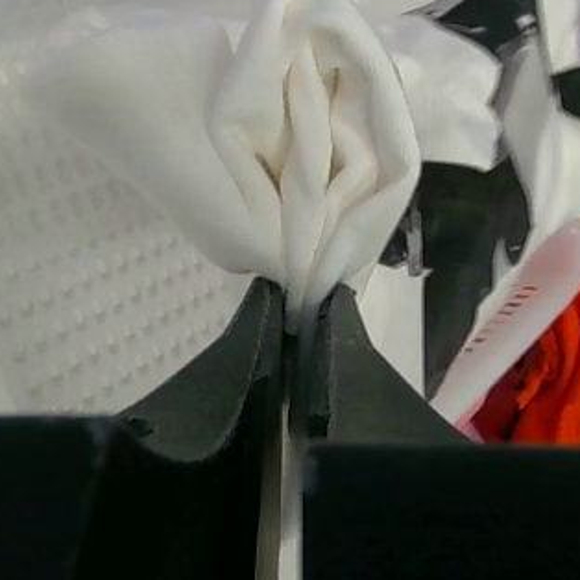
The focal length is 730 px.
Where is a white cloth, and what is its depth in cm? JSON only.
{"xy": [277, 143], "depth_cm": 13.7}
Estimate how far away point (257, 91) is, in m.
0.13
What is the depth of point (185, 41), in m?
0.14
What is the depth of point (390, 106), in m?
0.14
